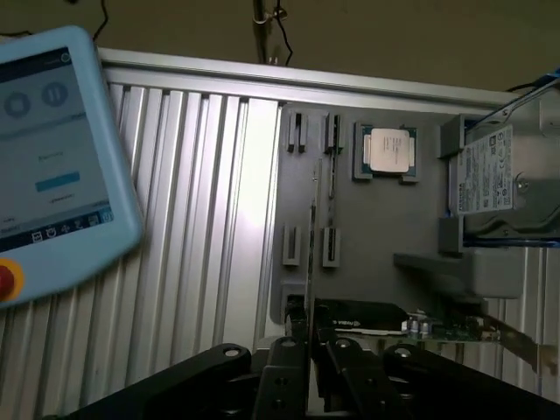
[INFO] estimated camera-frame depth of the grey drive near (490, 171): 10.5 in
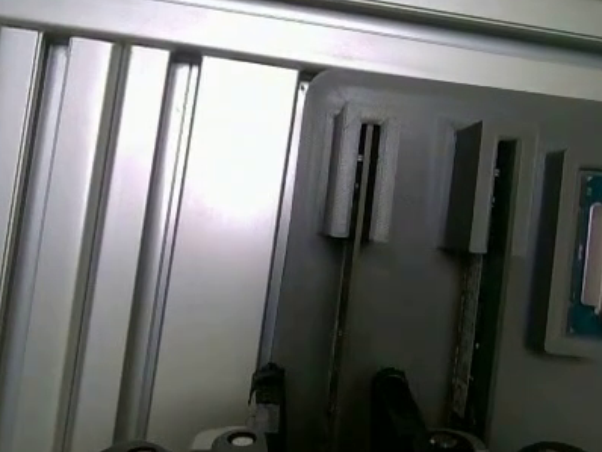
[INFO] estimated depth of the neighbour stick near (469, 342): 6.7 in
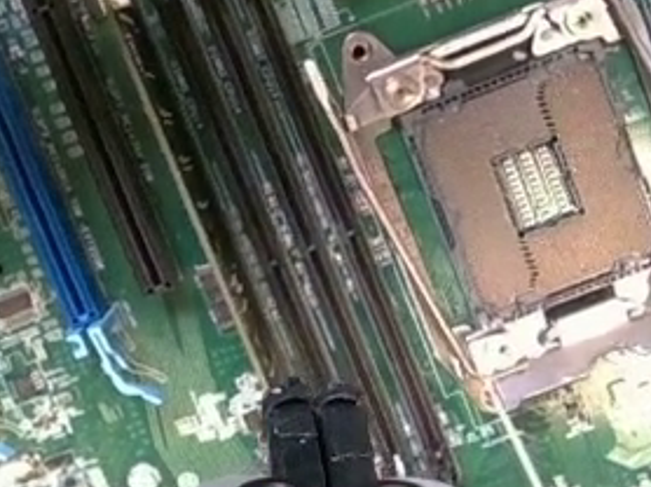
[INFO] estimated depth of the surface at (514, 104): 9.0 in
